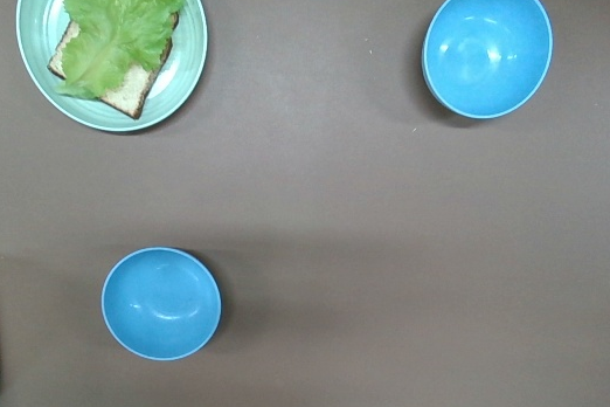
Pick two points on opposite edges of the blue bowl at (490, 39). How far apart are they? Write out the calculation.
Physical size ≈ 13.2 cm
Opposite edges: (433, 21), (543, 76)
Apparent size = √((543 - 433)² + (76 - 21)²) = 123 px
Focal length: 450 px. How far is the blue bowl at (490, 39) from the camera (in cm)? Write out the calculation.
Depth = focal length · physical size / apparent size = 450 · 13.2 / 123 = 48.3 cm
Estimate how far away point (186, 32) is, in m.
0.490
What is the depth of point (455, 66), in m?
0.504
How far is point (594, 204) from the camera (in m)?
0.547
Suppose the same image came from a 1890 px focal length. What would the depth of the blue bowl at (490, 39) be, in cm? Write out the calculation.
Depth = focal length · physical size / apparent size = 1890 · 13.2 / 123 = 202.8 cm
